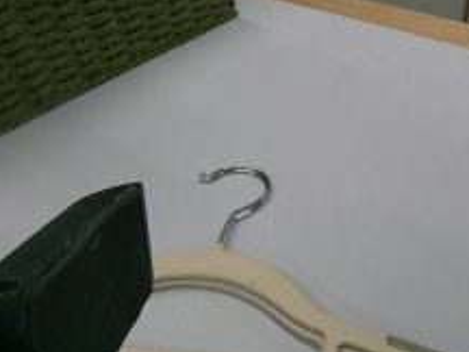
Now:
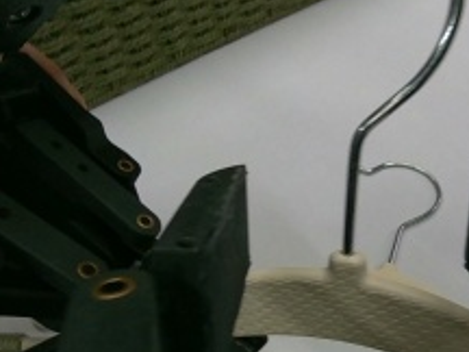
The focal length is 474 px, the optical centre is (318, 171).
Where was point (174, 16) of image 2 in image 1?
[35, 65]
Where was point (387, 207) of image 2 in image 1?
[224, 206]
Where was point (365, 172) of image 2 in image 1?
[205, 180]
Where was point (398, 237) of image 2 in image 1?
[229, 228]
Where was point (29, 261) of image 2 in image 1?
moved
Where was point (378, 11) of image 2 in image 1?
[235, 47]
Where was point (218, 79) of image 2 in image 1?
[83, 118]
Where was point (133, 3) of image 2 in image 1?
out of view
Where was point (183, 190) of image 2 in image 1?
[41, 215]
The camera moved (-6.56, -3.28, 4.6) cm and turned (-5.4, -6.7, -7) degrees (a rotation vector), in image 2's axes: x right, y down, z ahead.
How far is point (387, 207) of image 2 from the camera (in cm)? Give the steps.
Match in image 1: (224, 206)
Lens distortion: small
With the camera's turn undone = (224, 206) rotated by (5.4, 6.7, 7) degrees = (280, 153)
Shift in x = 280 - 387 = -107 px
Pixels from centre = 280 - 318 = -38 px
Depth = (focal length × move right - pixels from centre × move ahead) / shift = (474 × (-6.56) - (-38) × 4.6) / (-107) = (-3109.44 - (-174.8)) / (-107) = -2934.64 / (-107) = 27.4 cm
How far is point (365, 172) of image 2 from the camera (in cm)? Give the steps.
Match in image 1: (205, 180)
Lens distortion: small
With the camera's turn undone = (205, 180) rotated by (5.4, 6.7, 7) degrees = (264, 125)
Shift in x = 264 - 365 = -101 px
Pixels from centre = 264 - 318 = -54 px
Depth = (focal length × move right - pixels from centre × move ahead) / shift = (474 × (-6.56) - (-54) × 4.6) / (-101) = (-3109.44 - (-248.4)) / (-101) = -2861.04 / (-101) = 28.3 cm
